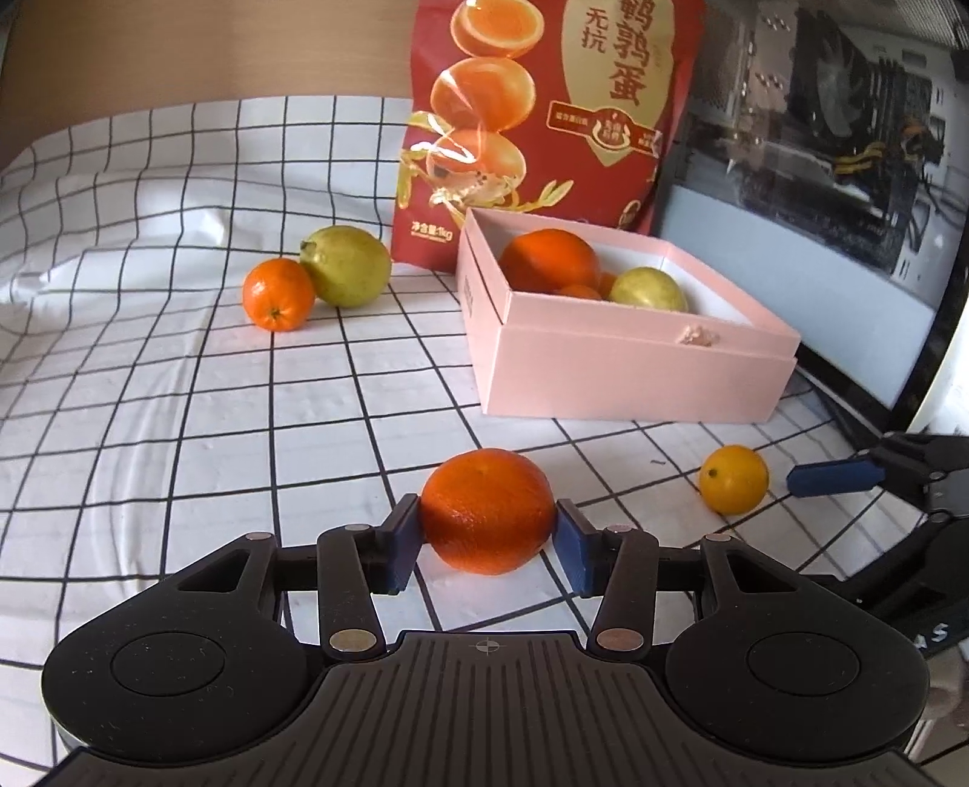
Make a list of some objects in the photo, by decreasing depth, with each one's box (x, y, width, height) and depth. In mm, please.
1. red snack bag: [391, 0, 314, 272], 327 mm
2. yellow-green fruit: [609, 267, 80, 45], 297 mm
3. yellow-green fruit: [300, 226, 92, 82], 279 mm
4. pink box: [457, 209, 342, 214], 235 mm

